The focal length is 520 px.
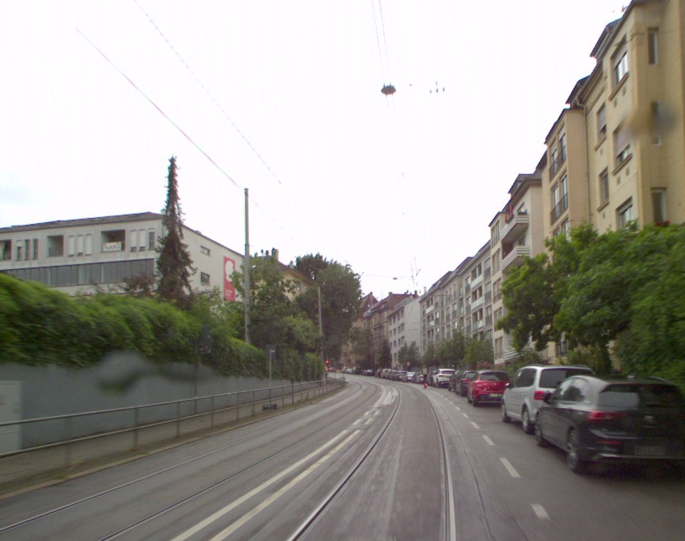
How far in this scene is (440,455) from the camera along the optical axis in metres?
8.20

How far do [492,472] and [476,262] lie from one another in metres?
61.7

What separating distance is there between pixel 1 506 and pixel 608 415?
7.92 m

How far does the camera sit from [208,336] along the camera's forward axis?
19.3m

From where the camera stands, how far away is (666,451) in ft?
20.1

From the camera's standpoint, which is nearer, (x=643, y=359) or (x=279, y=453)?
(x=279, y=453)

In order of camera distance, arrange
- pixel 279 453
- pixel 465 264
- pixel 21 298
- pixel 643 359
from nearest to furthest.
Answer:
pixel 279 453
pixel 21 298
pixel 643 359
pixel 465 264

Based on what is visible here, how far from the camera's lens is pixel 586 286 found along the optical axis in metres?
15.1

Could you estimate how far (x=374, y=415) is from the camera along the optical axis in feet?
56.5

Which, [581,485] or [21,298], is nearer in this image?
[581,485]

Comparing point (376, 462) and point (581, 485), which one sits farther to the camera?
point (376, 462)

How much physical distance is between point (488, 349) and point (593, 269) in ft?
138

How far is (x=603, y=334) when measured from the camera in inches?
740

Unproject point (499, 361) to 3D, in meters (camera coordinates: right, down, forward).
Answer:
(15.12, 8.49, 47.23)

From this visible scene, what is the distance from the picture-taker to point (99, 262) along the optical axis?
5268 cm

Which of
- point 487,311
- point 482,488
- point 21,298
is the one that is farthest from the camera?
point 487,311

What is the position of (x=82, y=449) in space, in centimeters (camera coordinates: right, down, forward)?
(-538, 372, 1101)

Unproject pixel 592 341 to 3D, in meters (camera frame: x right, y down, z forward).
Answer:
(11.63, 3.17, 22.64)

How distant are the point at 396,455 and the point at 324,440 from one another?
9.31 ft

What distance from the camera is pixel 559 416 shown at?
7817mm

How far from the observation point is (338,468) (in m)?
7.76

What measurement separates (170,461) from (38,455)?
2.82 meters

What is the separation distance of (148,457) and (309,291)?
225 feet
